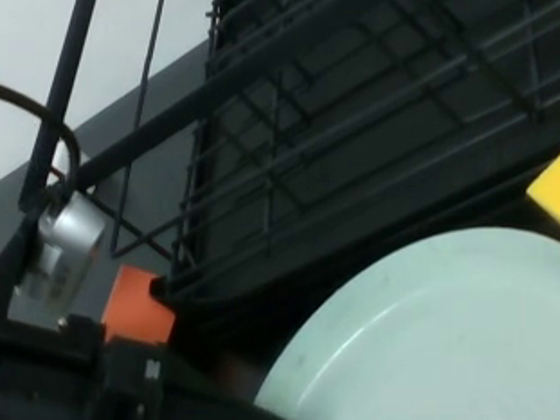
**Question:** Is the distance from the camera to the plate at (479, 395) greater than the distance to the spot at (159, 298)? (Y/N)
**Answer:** N.

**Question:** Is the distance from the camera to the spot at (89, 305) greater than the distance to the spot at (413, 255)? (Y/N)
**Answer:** Y.

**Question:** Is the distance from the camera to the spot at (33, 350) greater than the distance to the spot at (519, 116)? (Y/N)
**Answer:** N.

